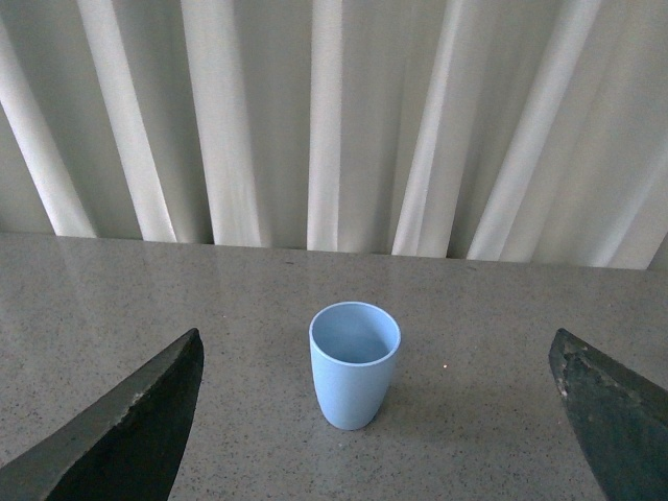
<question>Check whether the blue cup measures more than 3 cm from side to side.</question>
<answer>yes</answer>
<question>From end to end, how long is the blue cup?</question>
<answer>The estimated length of the blue cup is 11.6 cm.</answer>
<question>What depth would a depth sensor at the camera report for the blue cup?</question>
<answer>The z-distance from the camera to the blue cup is 40.3 cm.</answer>
